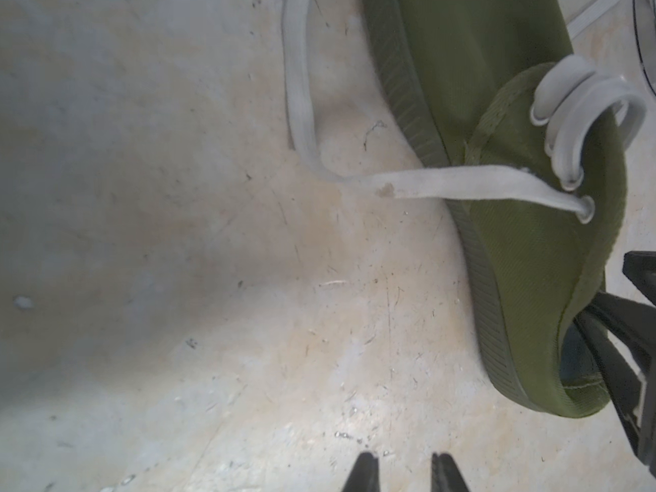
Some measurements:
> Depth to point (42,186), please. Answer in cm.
12.0
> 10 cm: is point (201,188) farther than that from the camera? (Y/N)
Y
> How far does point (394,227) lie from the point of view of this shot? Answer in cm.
16.5
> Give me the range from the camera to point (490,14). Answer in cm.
12.9
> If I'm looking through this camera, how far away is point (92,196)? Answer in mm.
124
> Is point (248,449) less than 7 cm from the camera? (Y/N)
N
